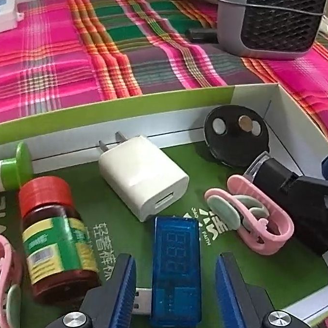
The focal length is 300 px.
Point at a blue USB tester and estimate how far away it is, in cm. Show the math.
Location: (176, 271)
Edges: (152, 272), (201, 272)
Size in the image = 201 - 152 = 49 px
Physical size ≈ 2.2 cm
Depth = focal length · physical size / size in the image = 300 · 2.2 / 49 = 13.5 cm
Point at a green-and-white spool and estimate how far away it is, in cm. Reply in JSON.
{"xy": [1, 174], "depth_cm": 13.8}
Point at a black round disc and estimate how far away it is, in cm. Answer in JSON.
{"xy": [234, 136], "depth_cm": 17.9}
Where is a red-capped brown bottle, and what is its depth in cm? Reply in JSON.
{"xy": [55, 237], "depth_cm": 11.5}
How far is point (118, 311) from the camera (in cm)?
8.3
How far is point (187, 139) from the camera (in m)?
0.198
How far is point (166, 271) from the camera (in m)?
0.128
